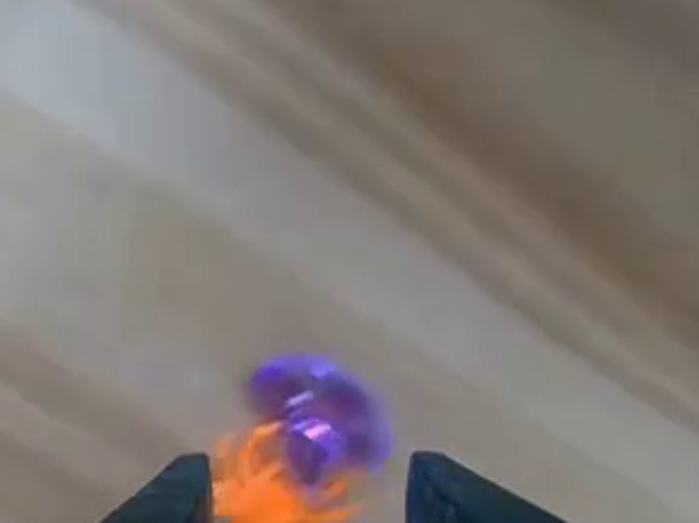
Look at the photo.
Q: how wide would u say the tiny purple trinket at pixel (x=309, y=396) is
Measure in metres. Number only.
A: 0.016
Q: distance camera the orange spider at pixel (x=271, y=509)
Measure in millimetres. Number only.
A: 133
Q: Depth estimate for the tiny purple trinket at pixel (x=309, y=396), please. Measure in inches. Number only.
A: 4.9
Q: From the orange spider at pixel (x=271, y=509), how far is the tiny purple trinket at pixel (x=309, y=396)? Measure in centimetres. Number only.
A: 2.3
